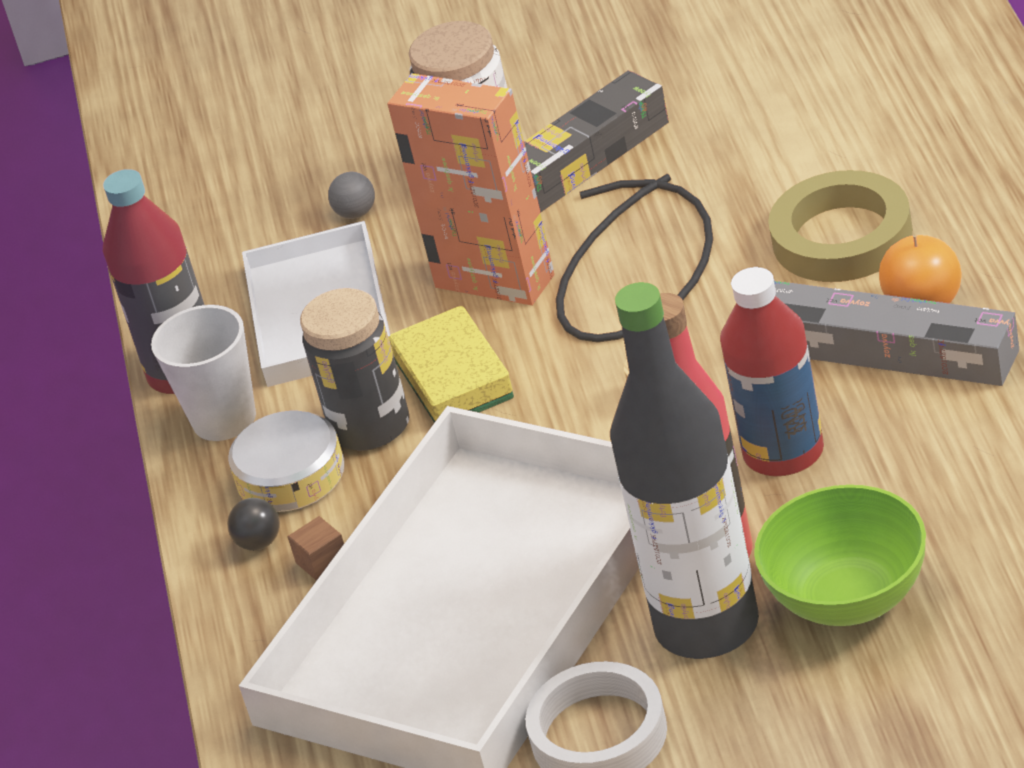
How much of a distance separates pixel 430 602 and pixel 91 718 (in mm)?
1187

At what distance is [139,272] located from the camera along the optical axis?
2616 millimetres

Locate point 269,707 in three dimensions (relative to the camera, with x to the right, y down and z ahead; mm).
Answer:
(-171, 228, 2369)

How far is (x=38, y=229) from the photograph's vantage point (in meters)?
4.251

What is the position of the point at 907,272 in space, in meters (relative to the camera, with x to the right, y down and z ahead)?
(0.302, -0.085, 2.561)

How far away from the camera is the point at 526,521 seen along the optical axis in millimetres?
2500

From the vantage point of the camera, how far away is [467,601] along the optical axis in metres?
2.446

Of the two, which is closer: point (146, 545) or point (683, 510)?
point (683, 510)

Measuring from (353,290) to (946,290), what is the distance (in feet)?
1.486

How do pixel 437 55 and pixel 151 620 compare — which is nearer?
pixel 437 55

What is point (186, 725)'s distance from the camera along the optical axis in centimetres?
352.4

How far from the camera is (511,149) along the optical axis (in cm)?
261.9

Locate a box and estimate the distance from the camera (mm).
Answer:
(904, 333), 2525 mm

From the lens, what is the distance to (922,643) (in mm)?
2332

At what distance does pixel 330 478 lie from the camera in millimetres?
2561

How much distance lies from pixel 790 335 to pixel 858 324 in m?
0.138

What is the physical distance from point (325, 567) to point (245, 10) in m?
0.787
